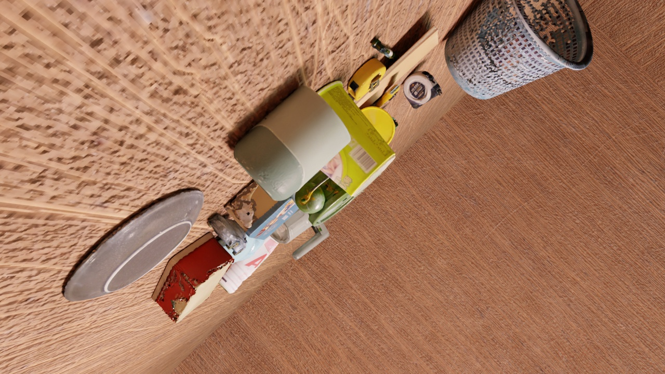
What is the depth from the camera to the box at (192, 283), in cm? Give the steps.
Edges: (157, 304), (223, 247)
Real span across the line of sight ≈ 13.9 cm
Apparent span = √((223 - 157)² + (304 - 247)²) = 87 px
Focal length ≈ 480 px
Distance = focal length · real span / apparent span = 480 · 13.9 / 87 = 76.7 cm
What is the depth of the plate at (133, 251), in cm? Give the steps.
Edges: (66, 299), (203, 193)
Real span across the line of sight ≈ 19.2 cm
Apparent span = √((203 - 66)² + (299 - 193)²) = 173 px
Distance = focal length · real span / apparent span = 480 · 19.2 / 173 = 53.3 cm
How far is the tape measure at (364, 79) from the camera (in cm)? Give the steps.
Edges: (349, 94), (382, 63)
Real span across the line of sight ≈ 6.3 cm
Apparent span = √((382 - 349)² + (94 - 63)²) = 45 px
Distance = focal length · real span / apparent span = 480 · 6.3 / 45 = 67.2 cm
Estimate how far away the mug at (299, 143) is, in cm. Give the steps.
Edges: (253, 179), (332, 108)
Real span across the line of sight ≈ 11.8 cm
Apparent span = √((332 - 253)² + (179 - 108)²) = 106 px
Distance = focal length · real span / apparent span = 480 · 11.8 / 106 = 53.4 cm
